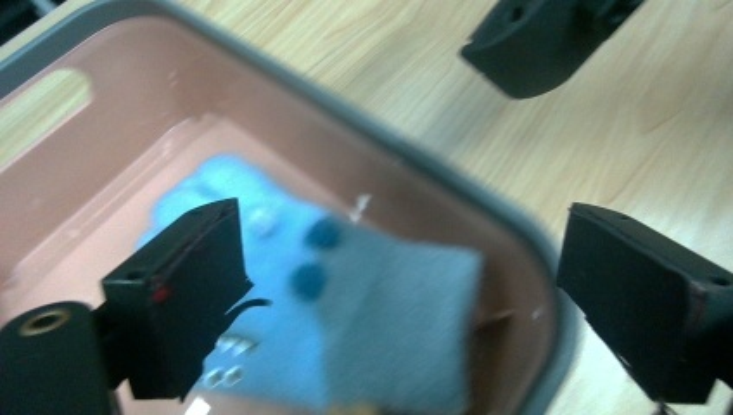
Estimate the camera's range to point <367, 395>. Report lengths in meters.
0.120 m

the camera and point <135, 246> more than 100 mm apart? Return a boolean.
true

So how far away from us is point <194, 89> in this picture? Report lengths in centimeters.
24.4 cm

